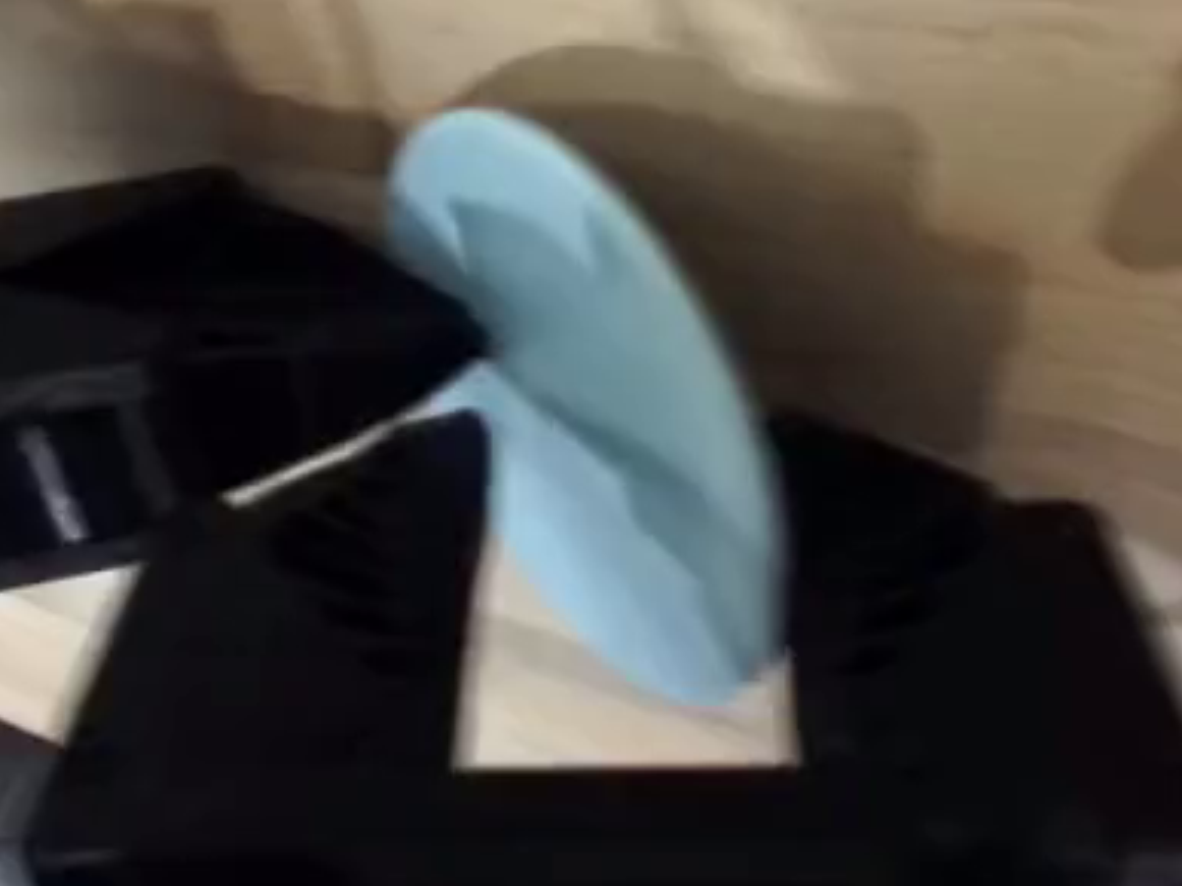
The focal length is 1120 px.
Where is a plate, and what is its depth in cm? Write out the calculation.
Pixel: (600, 407)
Opposite edges: (412, 131), (764, 671)
Apparent size = sqrt((764 - 412)^2 + (671 - 131)^2) = 645 px
Real size: about 10.8 cm
Depth = focal length * real size / apparent size = 1120 * 10.8 / 645 = 18.8 cm
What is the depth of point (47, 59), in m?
0.244
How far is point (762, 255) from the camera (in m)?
0.194
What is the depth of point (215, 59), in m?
0.222
